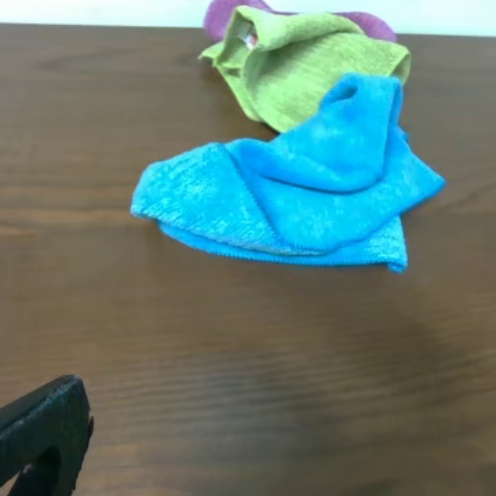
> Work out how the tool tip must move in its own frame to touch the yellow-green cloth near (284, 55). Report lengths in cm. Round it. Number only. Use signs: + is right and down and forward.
[-1, -6, +36]
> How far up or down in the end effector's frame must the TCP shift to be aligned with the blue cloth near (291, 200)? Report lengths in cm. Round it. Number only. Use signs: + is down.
+3
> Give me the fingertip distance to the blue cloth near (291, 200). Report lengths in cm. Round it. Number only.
22
